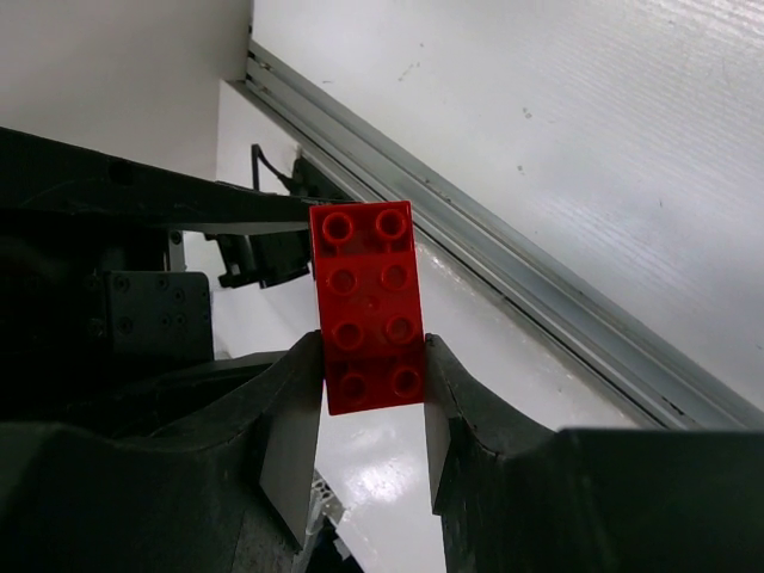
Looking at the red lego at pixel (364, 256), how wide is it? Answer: ~3.0 cm
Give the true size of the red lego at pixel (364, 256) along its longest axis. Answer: ~6.2 cm
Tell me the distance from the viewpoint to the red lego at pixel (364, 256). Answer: ~14.2 cm
